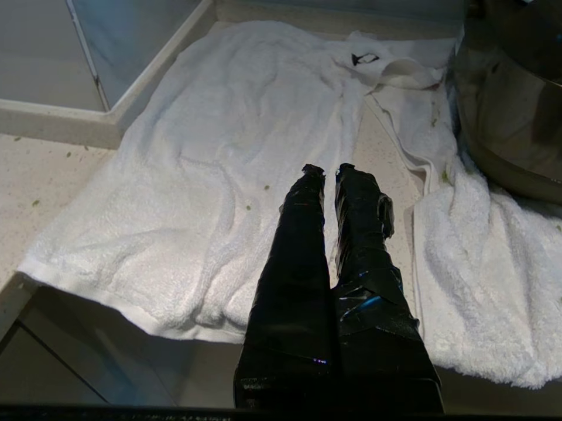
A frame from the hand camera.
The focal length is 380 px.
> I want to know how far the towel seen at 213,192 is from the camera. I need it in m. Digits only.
0.420
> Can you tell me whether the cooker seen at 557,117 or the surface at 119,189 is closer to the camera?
cooker seen at 557,117
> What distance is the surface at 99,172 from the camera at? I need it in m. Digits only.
0.429
